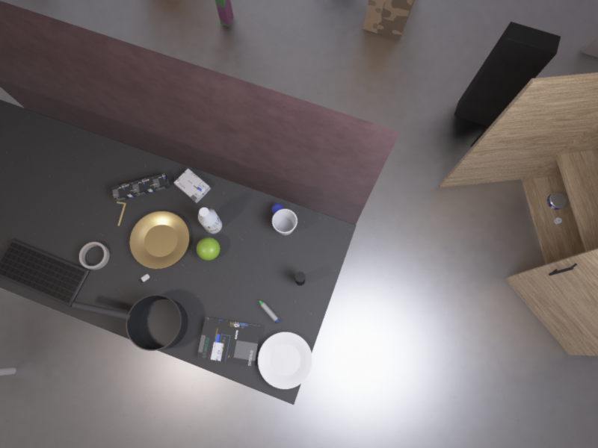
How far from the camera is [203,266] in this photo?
4.795 ft

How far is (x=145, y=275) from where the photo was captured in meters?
1.447

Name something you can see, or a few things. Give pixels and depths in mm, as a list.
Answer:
- book [229, 341]: 1378 mm
- cup [285, 221]: 1502 mm
- marker [269, 312]: 1404 mm
- plate [159, 240]: 1483 mm

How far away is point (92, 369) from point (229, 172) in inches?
44.02

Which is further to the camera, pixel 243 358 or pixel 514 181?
pixel 514 181

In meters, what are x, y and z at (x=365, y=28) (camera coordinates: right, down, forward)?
(0.383, -1.131, 2.481)

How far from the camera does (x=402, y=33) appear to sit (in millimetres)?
2468

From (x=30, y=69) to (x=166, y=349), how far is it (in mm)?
1145

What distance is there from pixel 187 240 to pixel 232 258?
6.40 inches

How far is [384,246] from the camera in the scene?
7.026 feet

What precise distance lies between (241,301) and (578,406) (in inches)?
64.76

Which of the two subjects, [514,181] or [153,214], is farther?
[514,181]

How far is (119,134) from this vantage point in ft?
6.333

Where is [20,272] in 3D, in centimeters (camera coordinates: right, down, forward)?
(-93.5, 16.2, 143.9)

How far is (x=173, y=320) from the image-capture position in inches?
55.47

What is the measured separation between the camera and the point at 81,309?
1308 millimetres

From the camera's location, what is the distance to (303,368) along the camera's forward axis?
4.470ft

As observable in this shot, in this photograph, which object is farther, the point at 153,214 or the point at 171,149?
the point at 171,149
